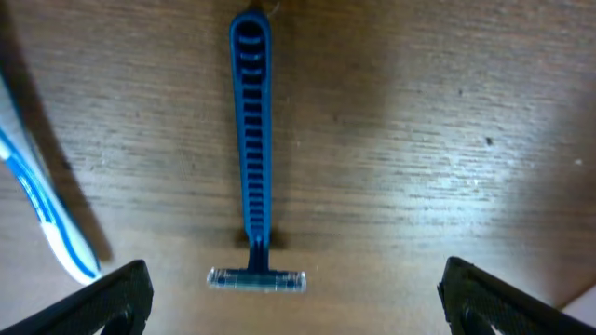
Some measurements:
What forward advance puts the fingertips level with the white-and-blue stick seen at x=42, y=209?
1.0 inches more.
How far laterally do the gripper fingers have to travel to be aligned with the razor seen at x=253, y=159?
0.6 inches to the left, approximately.
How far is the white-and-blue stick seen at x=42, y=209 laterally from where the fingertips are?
3.9 inches to the left or so.
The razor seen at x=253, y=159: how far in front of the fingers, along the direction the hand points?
Something like 0.9 inches.
